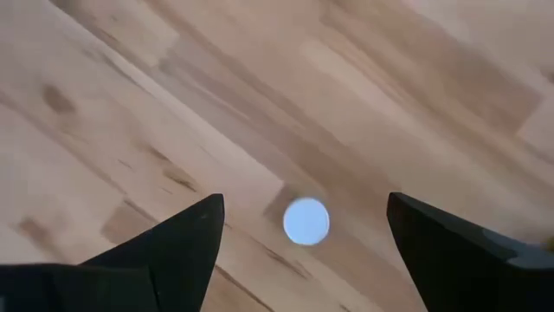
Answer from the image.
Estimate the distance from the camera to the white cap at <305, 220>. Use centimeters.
About 15.7 centimetres.

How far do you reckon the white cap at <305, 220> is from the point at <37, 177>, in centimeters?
About 24.5 centimetres.

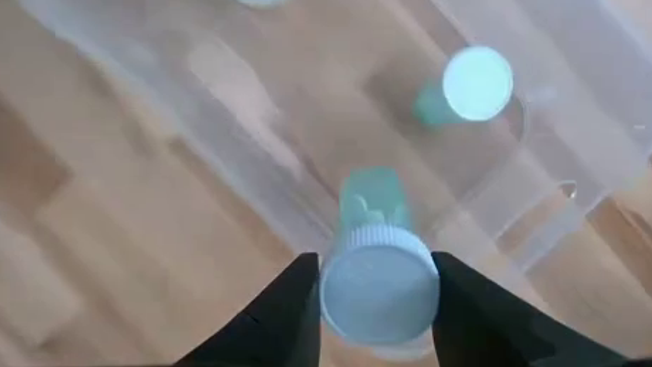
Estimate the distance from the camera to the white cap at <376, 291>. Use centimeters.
About 9.0 centimetres.

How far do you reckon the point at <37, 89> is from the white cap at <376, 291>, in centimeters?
About 22.7 centimetres.

